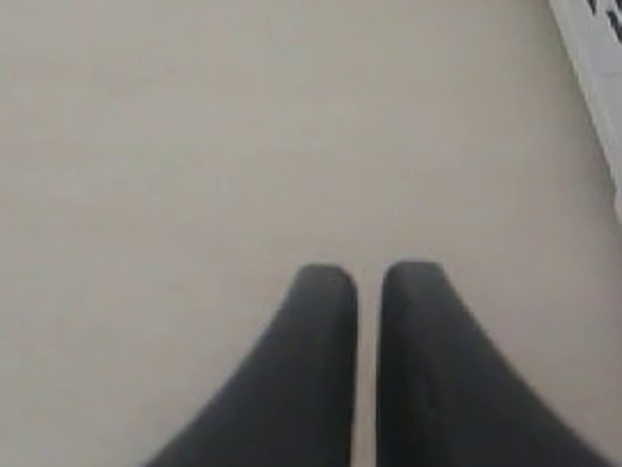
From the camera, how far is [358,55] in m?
0.527

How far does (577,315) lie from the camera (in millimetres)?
399

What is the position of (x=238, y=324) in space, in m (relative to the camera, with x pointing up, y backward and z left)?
(-0.030, -0.386, 0.024)

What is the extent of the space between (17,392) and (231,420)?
0.290 meters

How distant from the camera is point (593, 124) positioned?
46.5 centimetres

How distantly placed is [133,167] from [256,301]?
91 millimetres

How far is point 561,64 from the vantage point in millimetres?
533

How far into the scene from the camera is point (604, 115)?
45.2 centimetres

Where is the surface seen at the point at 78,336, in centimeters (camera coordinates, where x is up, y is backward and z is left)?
(-3.2, -37.9, 7.5)

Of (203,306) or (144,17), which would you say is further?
(144,17)

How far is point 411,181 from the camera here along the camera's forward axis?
45.4 cm

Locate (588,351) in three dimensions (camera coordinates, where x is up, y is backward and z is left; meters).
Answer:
(-0.040, -0.386, -0.095)

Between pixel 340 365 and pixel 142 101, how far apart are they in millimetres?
405

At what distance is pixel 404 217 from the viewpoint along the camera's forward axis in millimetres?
436

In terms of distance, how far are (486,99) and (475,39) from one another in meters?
0.053

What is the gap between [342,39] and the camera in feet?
1.765

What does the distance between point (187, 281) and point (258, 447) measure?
32.4 centimetres

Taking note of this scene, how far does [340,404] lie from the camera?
91 millimetres

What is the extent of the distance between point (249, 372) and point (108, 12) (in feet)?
1.574
